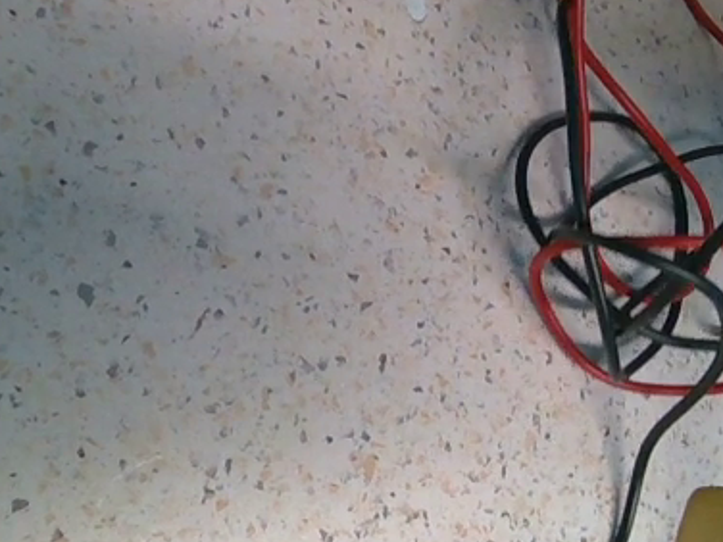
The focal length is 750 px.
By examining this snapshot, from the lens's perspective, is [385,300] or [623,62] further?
[623,62]

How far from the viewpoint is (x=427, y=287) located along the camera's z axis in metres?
0.192

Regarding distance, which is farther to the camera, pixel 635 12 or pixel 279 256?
pixel 635 12

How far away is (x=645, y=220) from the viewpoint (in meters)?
0.249

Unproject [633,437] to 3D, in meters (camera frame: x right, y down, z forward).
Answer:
(0.082, 0.050, 0.235)

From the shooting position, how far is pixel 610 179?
0.240 metres

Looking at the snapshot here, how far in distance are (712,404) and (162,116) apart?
20.7 cm

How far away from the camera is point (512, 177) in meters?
0.214

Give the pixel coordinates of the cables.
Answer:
(698,273)

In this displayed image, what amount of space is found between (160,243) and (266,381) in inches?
1.49

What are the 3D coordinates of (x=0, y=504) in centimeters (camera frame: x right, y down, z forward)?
(-6.4, 4.1, 12.8)

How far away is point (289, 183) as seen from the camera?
170mm

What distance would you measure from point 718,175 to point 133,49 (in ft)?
0.710

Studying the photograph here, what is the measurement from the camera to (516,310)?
21.0 cm

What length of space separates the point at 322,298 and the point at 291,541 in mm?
53

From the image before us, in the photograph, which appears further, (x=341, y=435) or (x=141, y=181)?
(x=341, y=435)

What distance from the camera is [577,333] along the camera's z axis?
0.224 metres

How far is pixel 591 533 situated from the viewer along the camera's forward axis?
0.219m
